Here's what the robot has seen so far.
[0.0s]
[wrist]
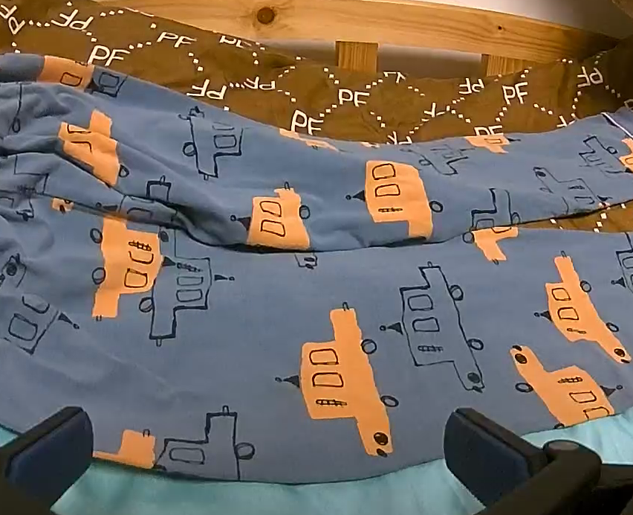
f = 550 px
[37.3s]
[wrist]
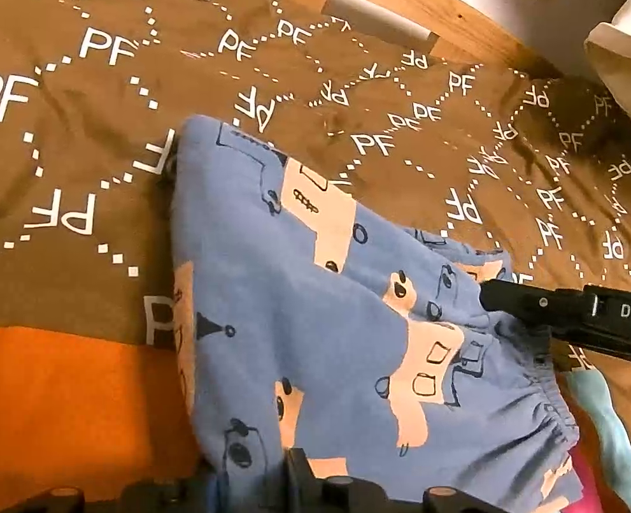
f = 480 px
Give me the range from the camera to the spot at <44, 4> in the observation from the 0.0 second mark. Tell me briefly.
It's roughly 43.7 centimeters from the lens.
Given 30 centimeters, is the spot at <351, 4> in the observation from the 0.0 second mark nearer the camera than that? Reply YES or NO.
NO.
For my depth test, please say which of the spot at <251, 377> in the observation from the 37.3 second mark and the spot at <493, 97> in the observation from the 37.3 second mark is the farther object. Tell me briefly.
The spot at <493, 97> in the observation from the 37.3 second mark sits farther back.
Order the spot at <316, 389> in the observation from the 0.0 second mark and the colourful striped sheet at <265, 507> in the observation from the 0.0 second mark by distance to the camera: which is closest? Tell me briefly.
That's the colourful striped sheet at <265, 507> in the observation from the 0.0 second mark.
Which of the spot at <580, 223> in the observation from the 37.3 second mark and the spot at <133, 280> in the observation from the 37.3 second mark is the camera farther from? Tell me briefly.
The farther one is the spot at <580, 223> in the observation from the 37.3 second mark.
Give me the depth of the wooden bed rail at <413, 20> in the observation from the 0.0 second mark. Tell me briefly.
It's roughly 60.2 centimeters from the lens.
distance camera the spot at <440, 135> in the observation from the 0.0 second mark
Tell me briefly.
55.5 centimeters or so.
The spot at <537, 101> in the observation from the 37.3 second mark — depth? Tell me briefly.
Looks like 48.0 centimeters.
